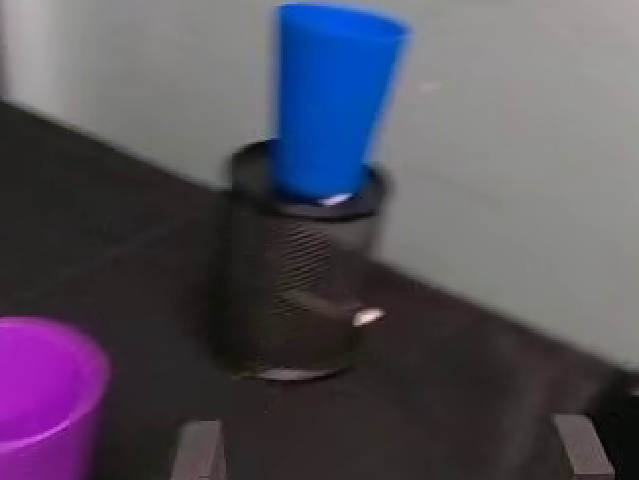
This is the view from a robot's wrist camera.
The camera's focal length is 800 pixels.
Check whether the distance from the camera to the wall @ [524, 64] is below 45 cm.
no

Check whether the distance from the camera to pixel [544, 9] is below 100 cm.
yes

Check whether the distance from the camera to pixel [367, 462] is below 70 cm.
yes

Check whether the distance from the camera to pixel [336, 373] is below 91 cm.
yes

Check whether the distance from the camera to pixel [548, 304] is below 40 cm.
no

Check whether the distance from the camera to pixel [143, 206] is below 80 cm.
yes

